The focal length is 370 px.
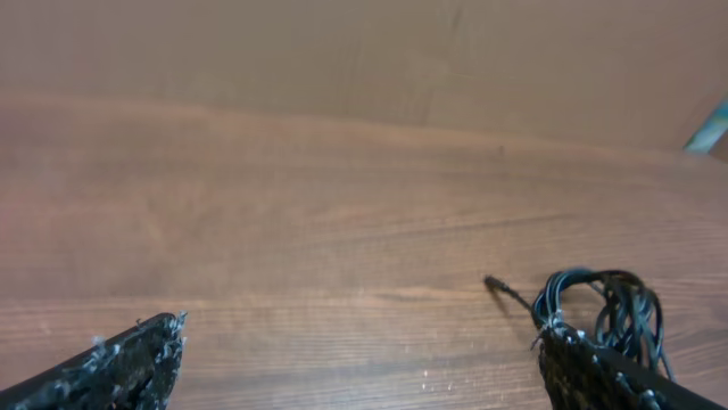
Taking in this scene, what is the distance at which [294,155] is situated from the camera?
1.653 ft

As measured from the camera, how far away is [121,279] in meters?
0.299

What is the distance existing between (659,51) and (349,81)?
0.593 meters

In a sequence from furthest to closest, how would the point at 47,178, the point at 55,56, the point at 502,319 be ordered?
1. the point at 55,56
2. the point at 47,178
3. the point at 502,319

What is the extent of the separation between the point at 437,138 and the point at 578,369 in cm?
58.6

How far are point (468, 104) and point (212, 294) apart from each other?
1.787 feet

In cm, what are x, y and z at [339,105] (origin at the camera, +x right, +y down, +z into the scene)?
(-4.3, -16.7, 61.7)

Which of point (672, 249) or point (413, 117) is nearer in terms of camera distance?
point (672, 249)

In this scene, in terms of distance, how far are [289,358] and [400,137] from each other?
1.402ft

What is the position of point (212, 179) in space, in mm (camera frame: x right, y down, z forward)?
(-177, -30, 427)

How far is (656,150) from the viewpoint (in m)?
0.816

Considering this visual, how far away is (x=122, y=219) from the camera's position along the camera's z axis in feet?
1.152

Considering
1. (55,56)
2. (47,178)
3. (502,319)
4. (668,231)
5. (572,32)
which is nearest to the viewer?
(502,319)

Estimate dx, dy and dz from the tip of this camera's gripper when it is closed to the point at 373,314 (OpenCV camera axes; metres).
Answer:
(0.008, 0.060, 0.224)

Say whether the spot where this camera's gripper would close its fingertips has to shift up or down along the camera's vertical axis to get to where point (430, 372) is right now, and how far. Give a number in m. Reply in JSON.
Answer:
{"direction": "down", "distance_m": 0.096}

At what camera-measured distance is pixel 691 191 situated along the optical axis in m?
0.669

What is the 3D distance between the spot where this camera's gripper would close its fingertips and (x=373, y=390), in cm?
19.8

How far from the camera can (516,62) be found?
63.9cm

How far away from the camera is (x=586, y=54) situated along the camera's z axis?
0.659 m

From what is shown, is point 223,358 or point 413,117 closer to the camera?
point 223,358

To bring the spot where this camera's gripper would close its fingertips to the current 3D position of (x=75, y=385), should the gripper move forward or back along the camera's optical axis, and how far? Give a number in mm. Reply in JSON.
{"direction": "back", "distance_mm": 33}

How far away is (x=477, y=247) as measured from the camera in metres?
0.421

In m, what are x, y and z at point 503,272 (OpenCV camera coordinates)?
(0.148, 0.072, 0.395)

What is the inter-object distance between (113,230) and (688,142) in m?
1.130

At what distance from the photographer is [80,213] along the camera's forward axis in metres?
0.346

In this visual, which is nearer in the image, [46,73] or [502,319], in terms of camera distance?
[502,319]

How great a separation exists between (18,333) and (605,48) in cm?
86.9
